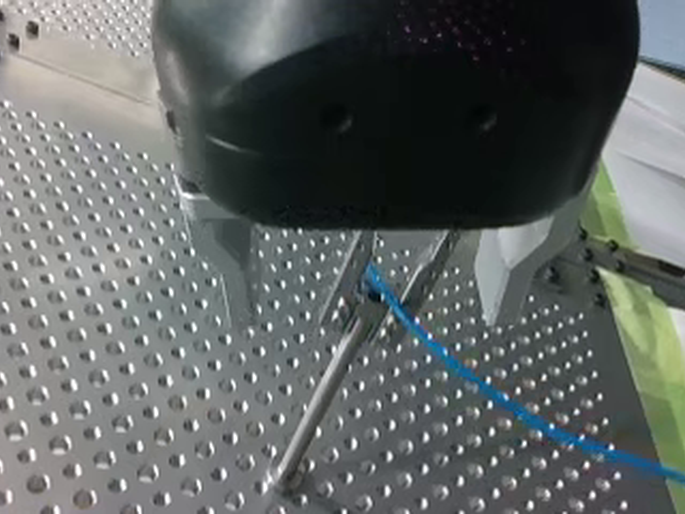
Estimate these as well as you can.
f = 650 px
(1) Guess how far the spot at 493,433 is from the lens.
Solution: 37.4 centimeters from the camera.
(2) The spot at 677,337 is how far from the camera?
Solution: It's roughly 50.5 centimeters from the lens.
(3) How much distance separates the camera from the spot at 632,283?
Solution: 54.9 centimeters, roughly.
